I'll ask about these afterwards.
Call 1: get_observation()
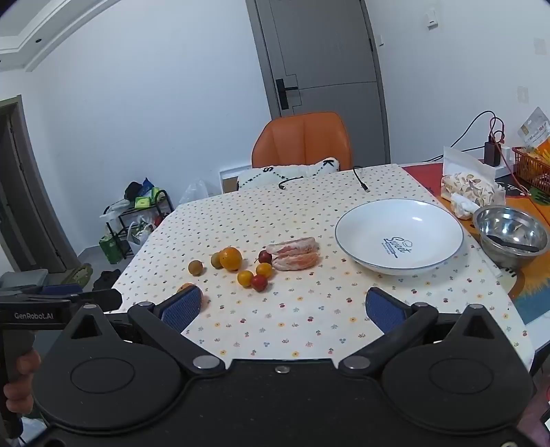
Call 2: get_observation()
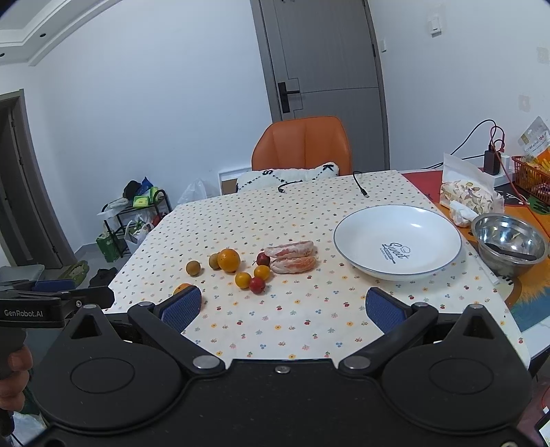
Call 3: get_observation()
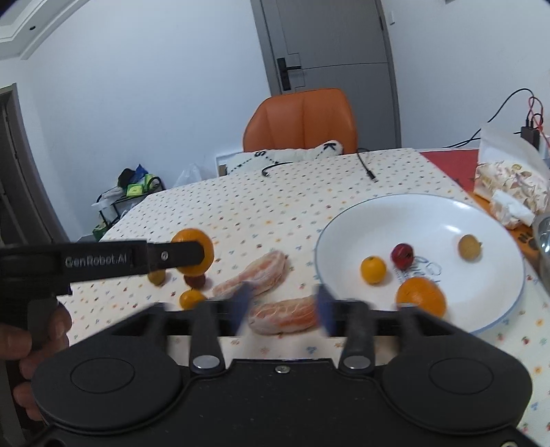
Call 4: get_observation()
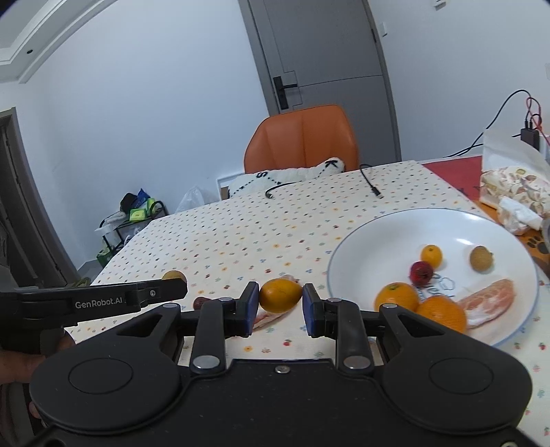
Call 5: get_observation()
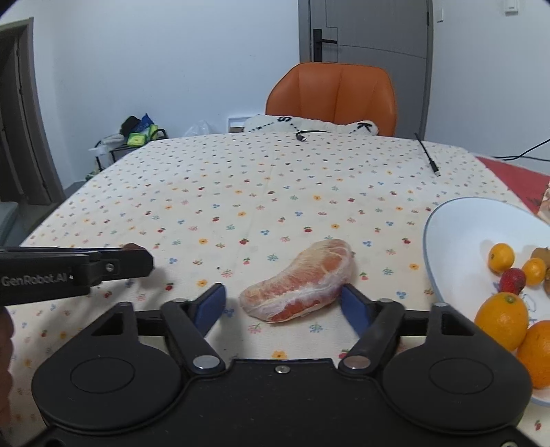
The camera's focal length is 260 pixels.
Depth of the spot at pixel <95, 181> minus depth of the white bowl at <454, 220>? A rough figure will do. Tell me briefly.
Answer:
The spot at pixel <95, 181> is farther by 18cm.
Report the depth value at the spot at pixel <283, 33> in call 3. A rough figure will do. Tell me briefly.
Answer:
Maybe 136cm.
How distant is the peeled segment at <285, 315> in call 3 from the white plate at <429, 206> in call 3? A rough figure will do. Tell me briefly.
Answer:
roughly 21cm
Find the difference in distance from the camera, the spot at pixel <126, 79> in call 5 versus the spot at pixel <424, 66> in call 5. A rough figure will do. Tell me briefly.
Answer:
Roughly 20cm.
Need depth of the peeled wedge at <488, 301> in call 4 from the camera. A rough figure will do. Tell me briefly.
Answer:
I'd say 15cm.
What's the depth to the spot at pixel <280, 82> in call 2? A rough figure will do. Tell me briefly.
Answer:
It's roughly 167cm from the lens.
